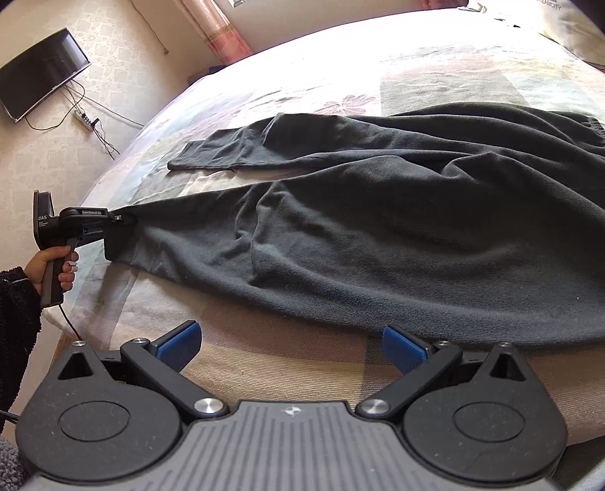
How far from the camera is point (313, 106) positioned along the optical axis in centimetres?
47.2

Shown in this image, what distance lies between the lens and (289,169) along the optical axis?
1.200 ft

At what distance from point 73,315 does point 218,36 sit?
2.541 metres

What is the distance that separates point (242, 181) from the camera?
1.309 feet

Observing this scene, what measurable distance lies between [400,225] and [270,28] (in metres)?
2.636

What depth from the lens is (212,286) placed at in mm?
287

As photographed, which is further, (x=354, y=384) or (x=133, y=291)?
(x=133, y=291)

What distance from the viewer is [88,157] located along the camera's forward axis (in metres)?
1.415

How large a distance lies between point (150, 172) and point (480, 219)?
725 millimetres

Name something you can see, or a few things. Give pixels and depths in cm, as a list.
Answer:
- trousers (396, 241): 22.9 cm

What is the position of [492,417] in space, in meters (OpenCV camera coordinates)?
(0.045, 0.036, 0.044)

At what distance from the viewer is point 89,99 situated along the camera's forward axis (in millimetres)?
1347

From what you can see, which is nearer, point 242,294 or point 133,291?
point 242,294

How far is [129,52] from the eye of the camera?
1.557 m

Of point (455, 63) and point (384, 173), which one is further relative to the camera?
point (455, 63)

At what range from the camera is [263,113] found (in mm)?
542

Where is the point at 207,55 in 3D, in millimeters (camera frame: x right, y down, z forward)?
(-822, -1960, 2080)

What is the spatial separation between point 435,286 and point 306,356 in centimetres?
11.4
